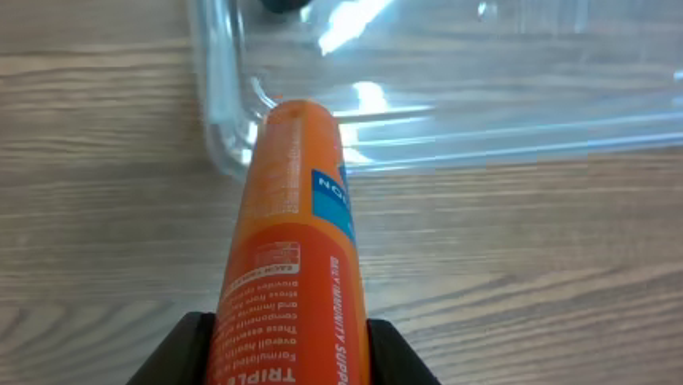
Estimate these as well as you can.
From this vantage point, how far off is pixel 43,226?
30.5 centimetres.
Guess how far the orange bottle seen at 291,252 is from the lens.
9.0 centimetres.
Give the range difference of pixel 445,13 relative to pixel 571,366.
-7.7 centimetres.
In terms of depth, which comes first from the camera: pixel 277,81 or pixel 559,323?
Pixel 277,81.
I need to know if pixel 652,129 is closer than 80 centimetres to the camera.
Yes.
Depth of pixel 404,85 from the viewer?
31.4 centimetres.
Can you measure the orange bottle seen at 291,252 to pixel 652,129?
32.9 centimetres.
